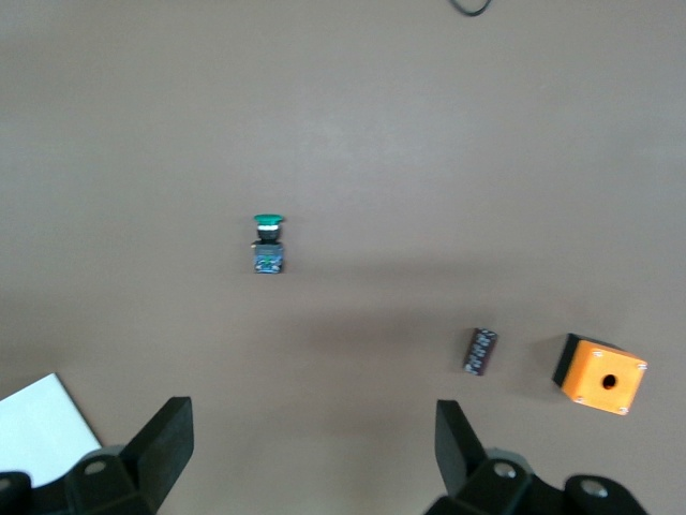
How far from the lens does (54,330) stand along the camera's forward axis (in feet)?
2.029

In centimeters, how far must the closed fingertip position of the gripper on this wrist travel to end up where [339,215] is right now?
43.1

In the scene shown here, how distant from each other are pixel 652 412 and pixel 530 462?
192 millimetres

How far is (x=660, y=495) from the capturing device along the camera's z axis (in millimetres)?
623

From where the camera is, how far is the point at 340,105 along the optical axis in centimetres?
55.4

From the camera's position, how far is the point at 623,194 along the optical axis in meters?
0.559

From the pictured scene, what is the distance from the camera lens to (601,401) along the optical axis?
54.2 centimetres

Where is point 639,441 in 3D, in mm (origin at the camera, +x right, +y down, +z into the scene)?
(437, 271, 612)

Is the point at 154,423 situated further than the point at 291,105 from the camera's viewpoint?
No

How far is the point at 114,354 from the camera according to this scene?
0.621m

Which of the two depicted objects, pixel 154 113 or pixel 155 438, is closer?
pixel 155 438

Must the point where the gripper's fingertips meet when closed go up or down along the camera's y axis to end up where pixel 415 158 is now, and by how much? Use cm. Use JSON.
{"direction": "up", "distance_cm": 19.6}

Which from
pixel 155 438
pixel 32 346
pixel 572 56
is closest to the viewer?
pixel 155 438

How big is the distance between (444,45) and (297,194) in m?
0.275

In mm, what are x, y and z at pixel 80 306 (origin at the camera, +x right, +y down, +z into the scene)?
(-393, 70, 611)

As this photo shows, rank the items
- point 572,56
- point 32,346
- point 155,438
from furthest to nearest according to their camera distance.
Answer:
point 32,346 → point 572,56 → point 155,438

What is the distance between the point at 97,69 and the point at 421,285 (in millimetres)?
535

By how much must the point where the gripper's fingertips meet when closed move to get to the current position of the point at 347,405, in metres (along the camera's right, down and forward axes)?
(0.014, 0.158, 0.455)

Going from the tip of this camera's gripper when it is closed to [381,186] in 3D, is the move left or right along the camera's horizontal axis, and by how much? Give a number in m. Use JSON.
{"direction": "right", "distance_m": 0.059}

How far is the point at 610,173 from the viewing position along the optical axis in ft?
1.822

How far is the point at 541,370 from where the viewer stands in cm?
60.0

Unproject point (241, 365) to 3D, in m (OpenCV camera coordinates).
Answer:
(-0.155, 0.158, 0.616)

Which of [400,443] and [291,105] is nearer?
[291,105]

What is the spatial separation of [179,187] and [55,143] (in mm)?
185

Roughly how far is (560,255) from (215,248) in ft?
1.586

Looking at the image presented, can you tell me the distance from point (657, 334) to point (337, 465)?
50.6cm

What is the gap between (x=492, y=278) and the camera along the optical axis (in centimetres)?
58.3
